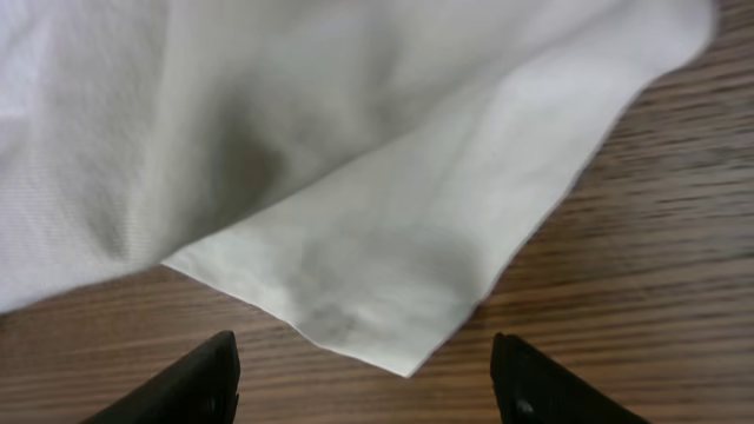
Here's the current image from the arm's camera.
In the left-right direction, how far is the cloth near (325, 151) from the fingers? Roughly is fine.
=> My estimate is 1 cm to the left.
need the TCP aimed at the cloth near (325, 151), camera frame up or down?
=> The answer is up.
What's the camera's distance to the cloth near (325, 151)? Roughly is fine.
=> The depth is 9 cm.
